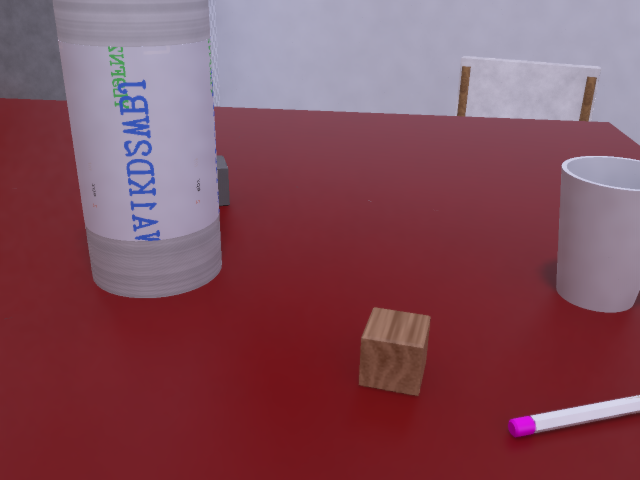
From this vantage point, how far off is pixel (637, 278)?
390 mm
So how far away from us is the block at (394, 351) in this picture?
312 mm
Is pixel (255, 166) nearer the camera than pixel (602, 161), or is it the reverse?
pixel (602, 161)
i need the depth for the cup at (599, 233)
376 mm
What's the distance to pixel (176, 153) from the camera position?
376 mm
